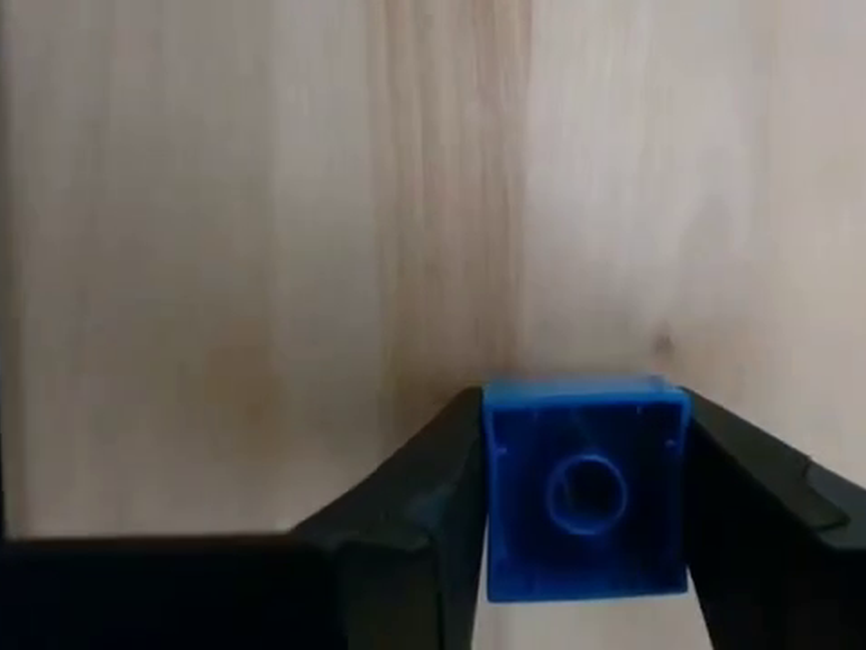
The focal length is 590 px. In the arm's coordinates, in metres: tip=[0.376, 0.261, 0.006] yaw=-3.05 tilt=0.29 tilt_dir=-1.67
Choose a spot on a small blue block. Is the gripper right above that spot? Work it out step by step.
Small blue block: pixel (587, 486)
Going straight down, the gripper lands at: (575, 425)
Error right in the picture: about -0.001 m
Error up in the picture: about -0.003 m
Picture right, in the arm's axes = (cos(yaw), sin(yaw)) = (cos(-3.05), sin(-3.05)) = (-0.996, -0.091)
Picture up, in the arm's axes = (-sin(yaw), cos(yaw)) = (0.091, -0.996)
Move = error right * picture right + error up * picture up = -0.001 * (-0.996, -0.091) + (-0.003) * (0.091, -0.996) = (0.001, 0.003) m
New position = tip + move = (0.376, 0.261) + (0.001, 0.003) = (0.377, 0.264) m
Distance to move = sqrt(0.001^2 + 0.003^2) = 0.003 m
Lined up (within 0.02 m)? 0.003 < 0.02, so yes
